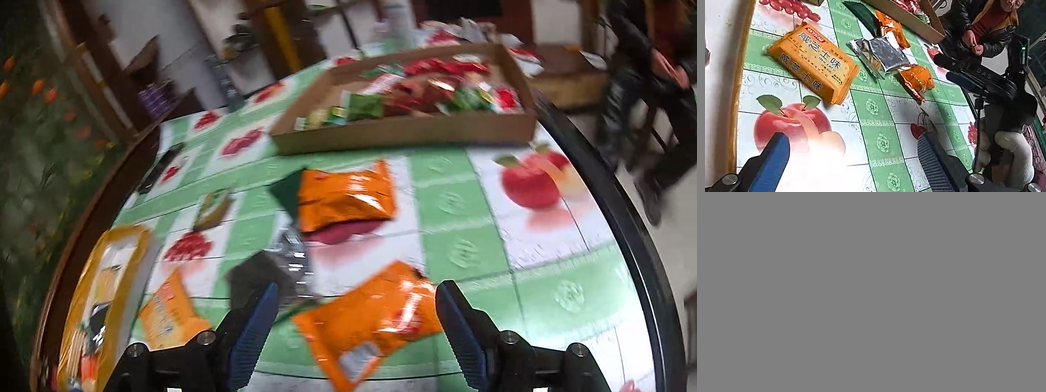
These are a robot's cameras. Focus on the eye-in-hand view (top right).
Q: How long is the orange cracker pack at (813, 61), as best you can tell?
A: 0.095 meters
Q: How far apart are the fruit-print tablecloth at (882, 142) and the seated person at (987, 19) in real space, point to point?
A: 1.683 meters
